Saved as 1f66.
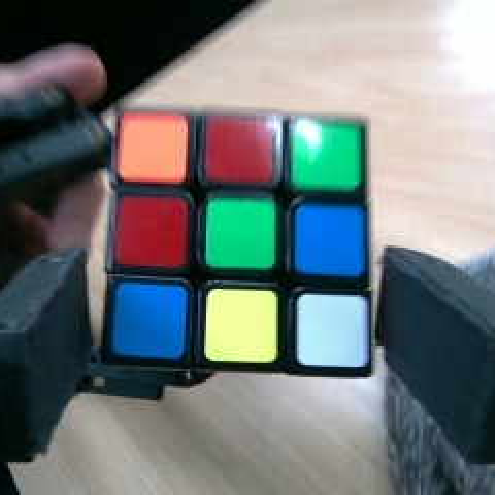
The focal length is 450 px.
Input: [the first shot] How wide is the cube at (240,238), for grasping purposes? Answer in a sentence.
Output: That'd be about 0.063 metres.
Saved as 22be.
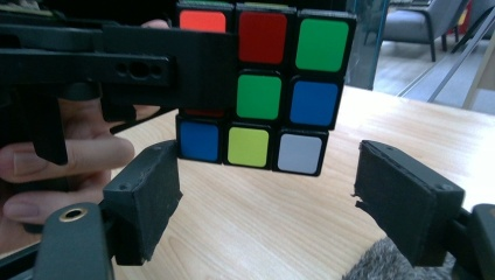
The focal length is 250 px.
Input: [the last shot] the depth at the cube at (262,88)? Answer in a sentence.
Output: I'd say 0.070 metres.
